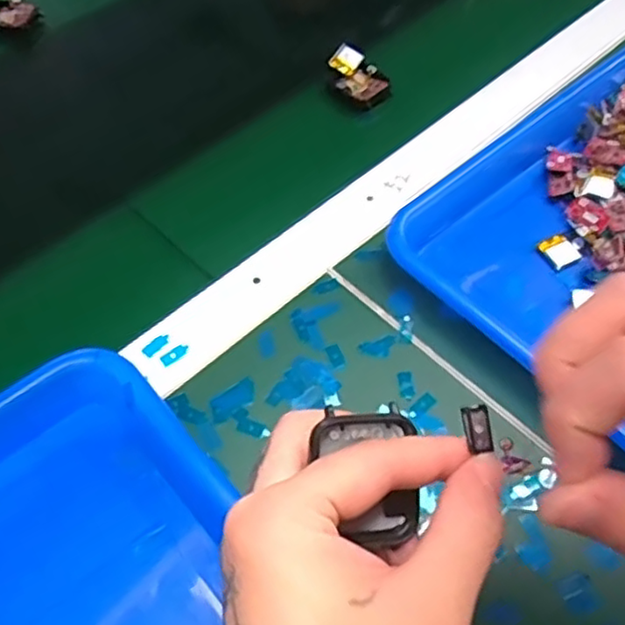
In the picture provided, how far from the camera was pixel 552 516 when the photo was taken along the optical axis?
177mm

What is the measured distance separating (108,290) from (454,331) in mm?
518

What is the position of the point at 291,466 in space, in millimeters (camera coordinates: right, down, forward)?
(-7, 51, 216)

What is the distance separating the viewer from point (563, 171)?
424 millimetres

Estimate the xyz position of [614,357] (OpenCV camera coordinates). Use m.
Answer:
(0.077, 0.012, 0.167)

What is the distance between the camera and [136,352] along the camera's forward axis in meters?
0.366

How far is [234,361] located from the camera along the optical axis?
36.5cm

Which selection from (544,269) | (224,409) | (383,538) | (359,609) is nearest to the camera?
(359,609)

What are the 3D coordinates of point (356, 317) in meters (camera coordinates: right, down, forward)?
(0.026, 0.003, 0.381)

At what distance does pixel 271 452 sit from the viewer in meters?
0.223

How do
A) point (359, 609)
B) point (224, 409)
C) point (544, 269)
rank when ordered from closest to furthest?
1. point (359, 609)
2. point (224, 409)
3. point (544, 269)

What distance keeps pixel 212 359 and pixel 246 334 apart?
0.024 m

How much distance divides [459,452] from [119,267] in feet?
2.119

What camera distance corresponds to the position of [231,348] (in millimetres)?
369

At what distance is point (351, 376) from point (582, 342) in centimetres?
18.5

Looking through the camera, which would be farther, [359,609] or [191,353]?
[191,353]

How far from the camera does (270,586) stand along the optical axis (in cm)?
17.4

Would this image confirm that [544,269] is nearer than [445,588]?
No

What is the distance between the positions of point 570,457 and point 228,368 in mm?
220

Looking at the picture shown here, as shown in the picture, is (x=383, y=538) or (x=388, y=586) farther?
(x=383, y=538)

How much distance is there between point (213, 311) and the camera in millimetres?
382

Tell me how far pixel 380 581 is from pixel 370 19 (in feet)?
4.183

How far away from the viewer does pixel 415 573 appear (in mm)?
181
